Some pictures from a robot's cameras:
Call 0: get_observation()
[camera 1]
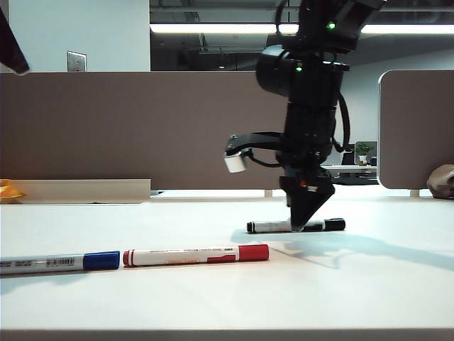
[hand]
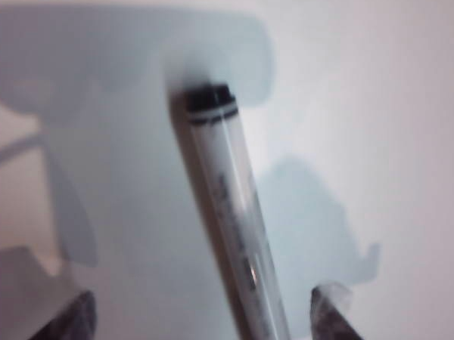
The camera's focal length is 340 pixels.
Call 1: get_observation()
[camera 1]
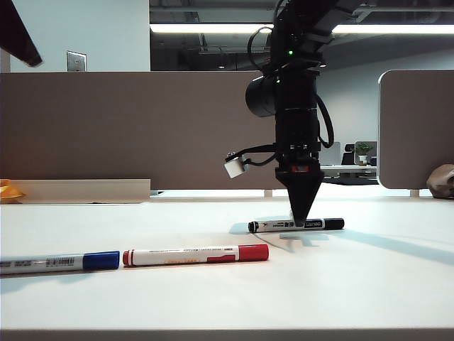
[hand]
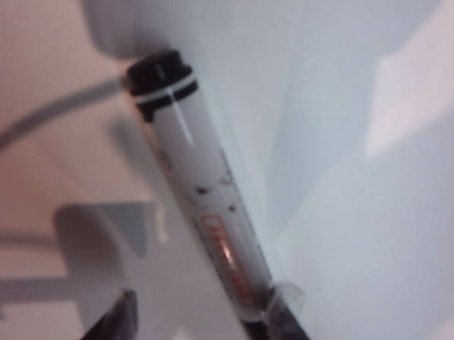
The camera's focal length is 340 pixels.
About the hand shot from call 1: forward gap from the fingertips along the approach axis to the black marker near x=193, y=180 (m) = 0.014
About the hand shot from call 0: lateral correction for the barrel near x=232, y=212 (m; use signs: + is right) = +0.007
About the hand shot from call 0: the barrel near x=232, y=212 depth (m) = 0.115
